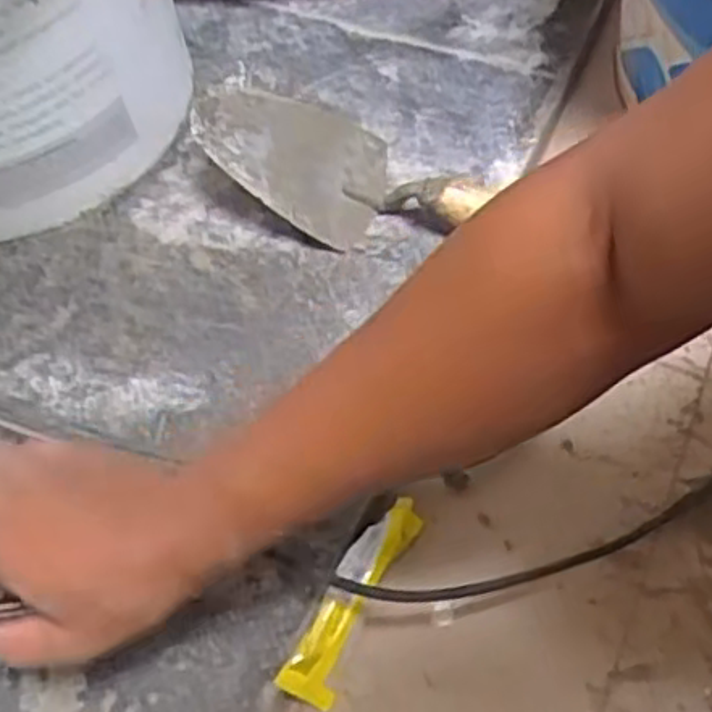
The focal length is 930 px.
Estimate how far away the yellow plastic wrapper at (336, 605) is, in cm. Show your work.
Endpoints: (404, 497), (299, 702)
Real span ≈ 12.8 cm
Span in the image = sqrt((404 - 299)^2 + (702 - 497)^2) = 230 px
Distance from the camera = focal length * real span / span in the image = 930 * 12.8 / 230 = 51.8 cm
